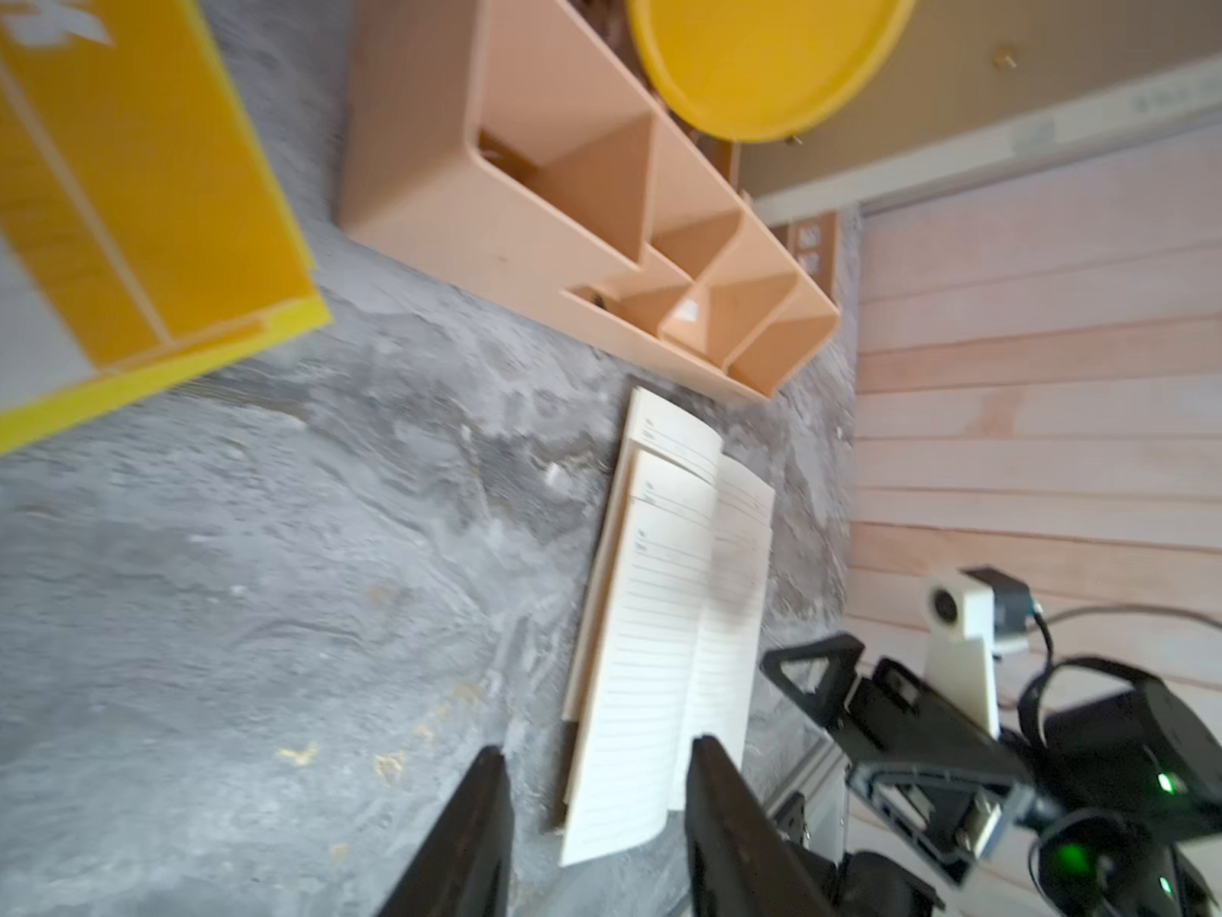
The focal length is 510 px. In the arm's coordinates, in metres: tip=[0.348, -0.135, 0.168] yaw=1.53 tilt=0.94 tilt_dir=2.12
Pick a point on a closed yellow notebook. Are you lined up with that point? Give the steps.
Closed yellow notebook: at (102, 199)
Where the gripper would land if lowered straight down: (295, 610)
Error right in the image ≈ -0.057 m
Error up in the image ≈ 0.114 m
Image right, in the arm's axes = (cos(yaw), sin(yaw)) = (cos(1.53), sin(1.53)) = (0.041, 0.999)
Image up, in the arm's axes = (-sin(yaw), cos(yaw)) = (-0.999, 0.041)
Move = error right × image right + error up × image up = -0.057 × (0.041, 0.999) + 0.114 × (-0.999, 0.041) = (-0.116, -0.052) m
New position = tip + move = (0.348, -0.135) + (-0.116, -0.052) = (0.232, -0.187) m
Distance to move = √((-0.116)² + (-0.052)²) = 0.127 m
Lined up (within 0.02 m)? 0.127 ≥ 0.02, so no
